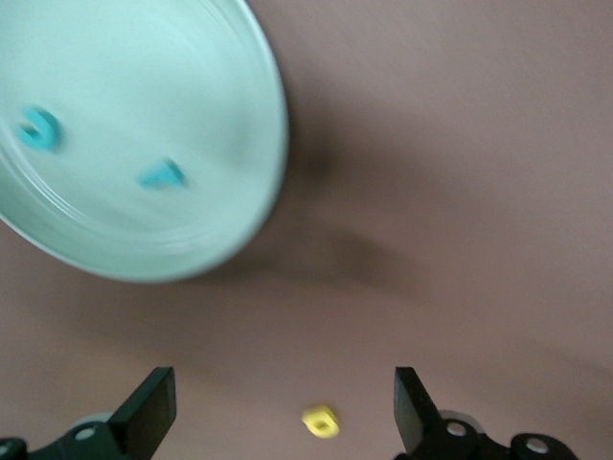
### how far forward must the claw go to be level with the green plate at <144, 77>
56 mm from the fingertips.

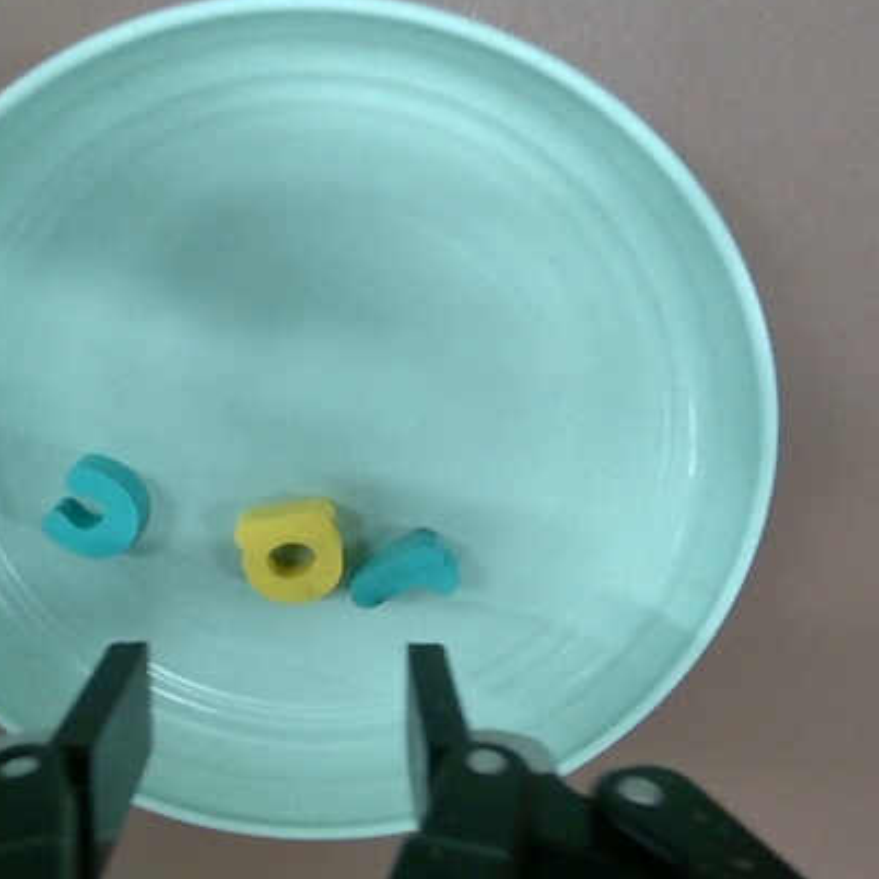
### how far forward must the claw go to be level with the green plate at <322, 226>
29 mm from the fingertips.

